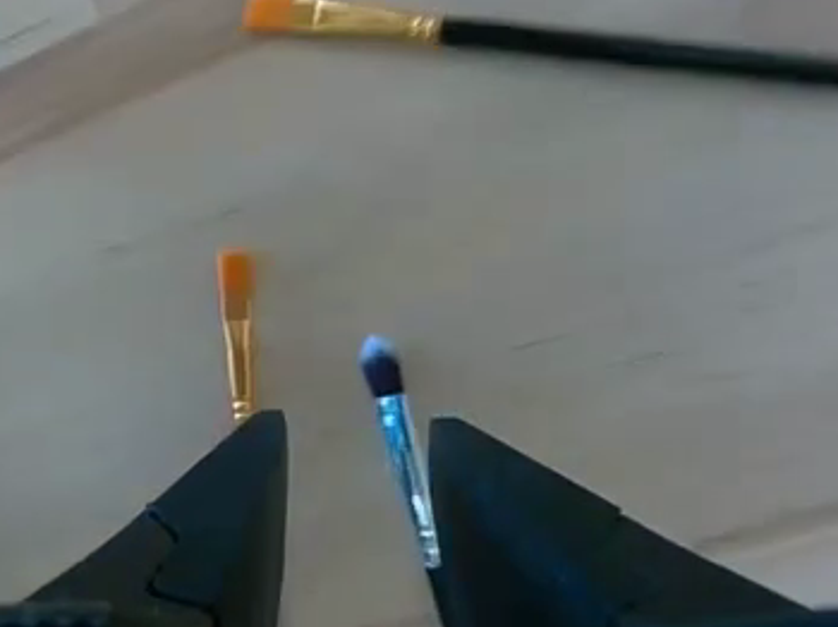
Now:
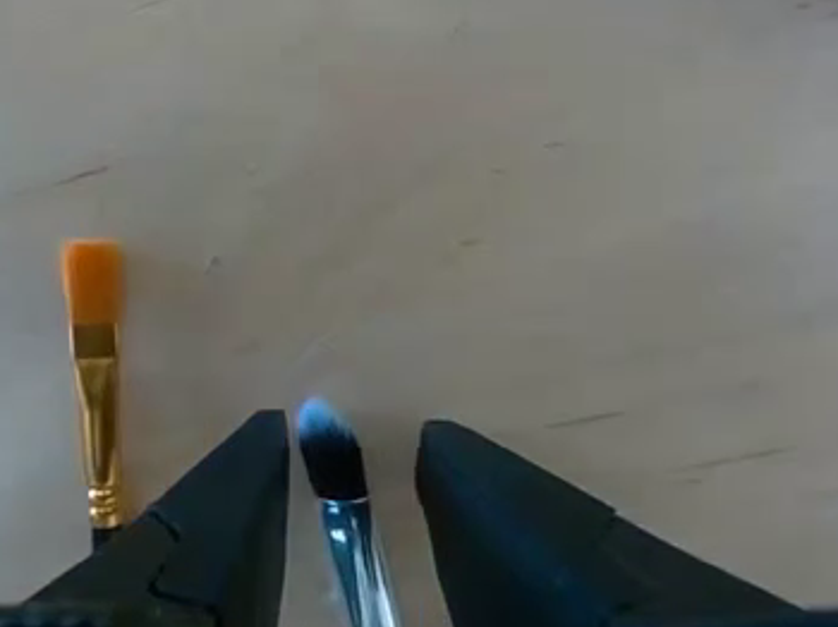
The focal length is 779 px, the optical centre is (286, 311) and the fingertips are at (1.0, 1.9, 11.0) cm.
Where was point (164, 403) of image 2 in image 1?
[283, 347]
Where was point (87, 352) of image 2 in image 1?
[232, 317]
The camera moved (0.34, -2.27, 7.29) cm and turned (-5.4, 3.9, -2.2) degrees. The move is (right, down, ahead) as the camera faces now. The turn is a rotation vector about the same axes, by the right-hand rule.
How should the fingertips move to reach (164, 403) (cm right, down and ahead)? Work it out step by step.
In image 1: (283, 347)
Lens distortion: small
Without the rotation = (283, 347) rotated by (5.4, -3.9, 2.2) degrees = (230, 272)
Shift in y = 272 - 403 = -131 px
Pixels from centre = 272 - 311 = -39 px
Depth = (focal length × move down - pixels from centre × move ahead) / shift = (779 × (-2.27) - (-39) × 7.29) / (-131) = (-1768.33 - (-284.31)) / (-131) = -1484.02 / (-131) = 11.3 cm
Right of the camera = (x - centre x) × depth / focal length = (164 - 286) × 11.3 / 779 = -1.8 cm
Down from the camera = (y - centre y) × depth / focal length = (403 - 311) × 11.3 / 779 = 1.3 cm
From the fingertips = (right, down, depth) - fingertips = (-1.8, 1.3, 11.3) - (1.0, 1.9, 11.0) = (-2.8, -0.6, 0.3) cm
Between the fingers? maybe
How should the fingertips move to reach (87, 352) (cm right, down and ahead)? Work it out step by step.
In image 1: (232, 317)
Lens distortion: small
Without the rotation = (232, 317) rotated by (5.4, -3.9, 2.2) degrees = (179, 240)
Shift in y = 240 - 352 = -112 px
Pixels from centre = 240 - 311 = -71 px
Depth = (focal length × move down - pixels from centre × move ahead) / shift = (779 × (-2.27) - (-71) × 7.29) / (-112) = (-1768.33 - (-517.59)) / (-112) = -1250.74 / (-112) = 11.2 cm
Right of the camera = (x - centre x) × depth / focal length = (87 - 286) × 11.2 / 779 = -2.9 cm
Down from the camera = (y - centre y) × depth / focal length = (352 - 311) × 11.2 / 779 = 0.6 cm
From the fingertips = (right, down, depth) - fingertips = (-2.9, 0.6, 11.2) - (1.0, 1.9, 11.0) = (-3.9, -1.3, 0.2) cm
Between the fingers? maybe
